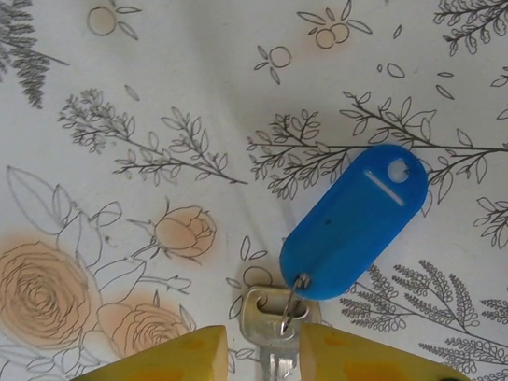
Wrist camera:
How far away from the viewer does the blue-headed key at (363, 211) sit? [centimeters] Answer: about 9.8 centimeters
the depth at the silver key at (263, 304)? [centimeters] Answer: about 11.2 centimeters
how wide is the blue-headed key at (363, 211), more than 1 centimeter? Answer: yes
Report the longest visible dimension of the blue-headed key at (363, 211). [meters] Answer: about 0.049 meters
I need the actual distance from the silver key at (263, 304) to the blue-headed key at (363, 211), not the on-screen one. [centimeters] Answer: about 4.2 centimeters
